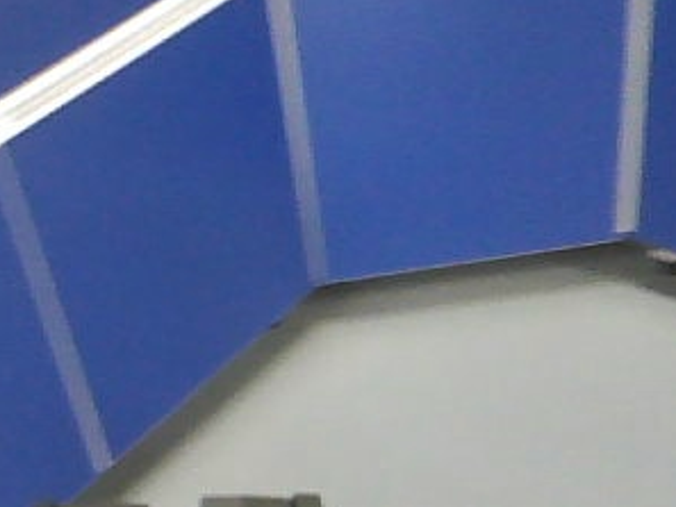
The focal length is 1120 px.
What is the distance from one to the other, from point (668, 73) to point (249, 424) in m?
0.611

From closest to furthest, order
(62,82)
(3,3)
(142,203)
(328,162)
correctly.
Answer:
(3,3), (62,82), (142,203), (328,162)

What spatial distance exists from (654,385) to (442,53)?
0.452 m

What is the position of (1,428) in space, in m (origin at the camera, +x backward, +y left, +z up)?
(-1.078, 0.331, -0.174)

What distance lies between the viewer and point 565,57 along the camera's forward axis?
1293 millimetres

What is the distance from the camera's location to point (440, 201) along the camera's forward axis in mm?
1388

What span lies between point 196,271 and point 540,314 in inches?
18.27

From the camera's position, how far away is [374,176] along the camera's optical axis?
1.360 metres

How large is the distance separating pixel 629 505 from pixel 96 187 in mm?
640

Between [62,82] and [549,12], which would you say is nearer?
[62,82]

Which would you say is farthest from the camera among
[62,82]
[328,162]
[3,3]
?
[328,162]

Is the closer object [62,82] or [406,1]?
[62,82]

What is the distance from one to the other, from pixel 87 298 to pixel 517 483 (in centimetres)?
50.8

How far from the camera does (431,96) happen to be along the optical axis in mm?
1304

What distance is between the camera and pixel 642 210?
4.653ft

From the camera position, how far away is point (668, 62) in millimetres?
1292

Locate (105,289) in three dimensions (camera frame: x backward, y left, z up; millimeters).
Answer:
(-1142, 238, -37)

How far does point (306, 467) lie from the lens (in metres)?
1.295

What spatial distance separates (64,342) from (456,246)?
1.750 feet

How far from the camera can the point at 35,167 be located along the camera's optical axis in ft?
3.336

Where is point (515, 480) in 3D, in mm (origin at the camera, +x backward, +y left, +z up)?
(-1260, -190, -248)

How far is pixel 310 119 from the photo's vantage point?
1.306 metres

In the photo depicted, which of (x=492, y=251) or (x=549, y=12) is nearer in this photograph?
(x=549, y=12)
